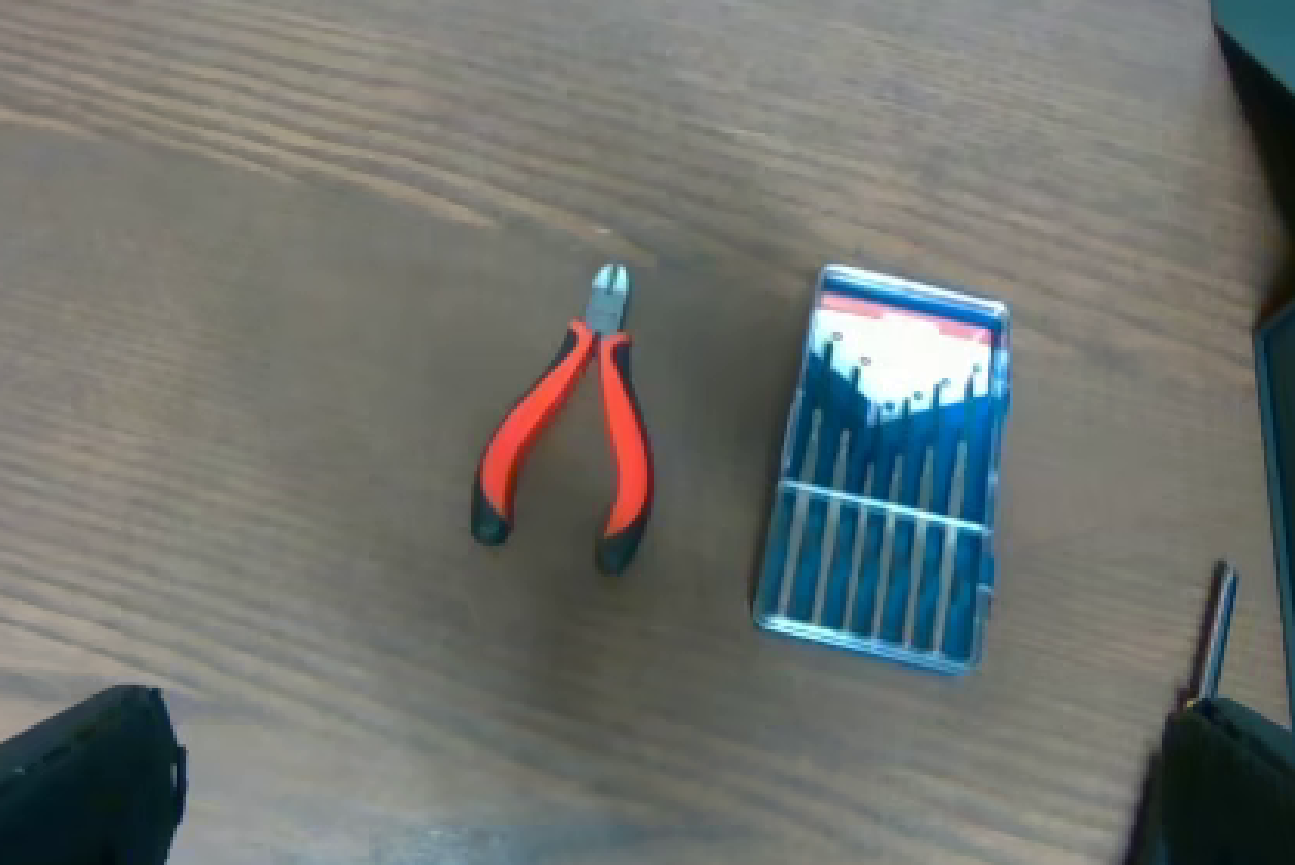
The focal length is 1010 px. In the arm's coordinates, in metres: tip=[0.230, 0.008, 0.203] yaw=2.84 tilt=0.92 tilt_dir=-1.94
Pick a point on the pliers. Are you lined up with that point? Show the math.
Pliers: at (627, 426)
Where the gripper would land if lowered straight down: (598, 840)
Error right in the picture ≈ 0.004 m
Error up in the picture ≈ 0.126 m
Picture right, in the arm's axes = (cos(yaw), sin(yaw)) = (cos(2.84), sin(2.84)) = (-0.955, 0.297)
Picture up, in the arm's axes = (-sin(yaw), cos(yaw)) = (-0.297, -0.955)
Move = error right × picture right + error up × picture up = 0.004 × (-0.955, 0.297) + 0.126 × (-0.297, -0.955) = (-0.041, -0.119) m
Target = tip + move = (0.230, 0.008) + (-0.041, -0.119) = (0.189, -0.111) m
Distance to move = √((-0.041)² + (-0.119)²) = 0.126 m
Lined up (within 0.02 m)? 0.126 ≥ 0.02, so no
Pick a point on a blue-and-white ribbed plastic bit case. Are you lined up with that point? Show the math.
Blue-and-white ribbed plastic bit case: at (890, 466)
Where the gripper would land if lowered straight down: (598, 840)
Error right in the picture ≈ 0.092 m
Error up in the picture ≈ 0.115 m
Picture right, in the arm's axes = (cos(yaw), sin(yaw)) = (cos(2.84), sin(2.84)) = (-0.955, 0.297)
Picture up, in the arm's axes = (-sin(yaw), cos(yaw)) = (-0.297, -0.955)
Move = error right × picture right + error up × picture up = 0.092 × (-0.955, 0.297) + 0.115 × (-0.297, -0.955) = (-0.122, -0.083) m
Target = tip + move = (0.230, 0.008) + (-0.122, -0.083) = (0.108, -0.075) m
Distance to move = √((-0.122)² + (-0.083)²) = 0.148 m
Lined up (within 0.02 m)? 0.148 ≥ 0.02, so no
